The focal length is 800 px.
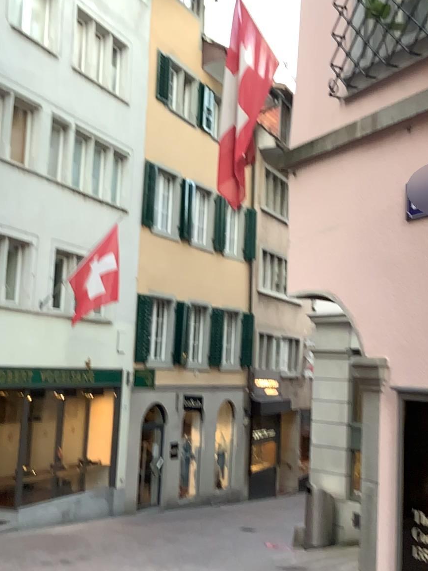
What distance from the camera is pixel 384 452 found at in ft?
14.7

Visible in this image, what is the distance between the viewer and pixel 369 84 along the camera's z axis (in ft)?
15.7

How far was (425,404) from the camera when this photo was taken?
4.17 meters

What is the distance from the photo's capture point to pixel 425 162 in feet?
14.3
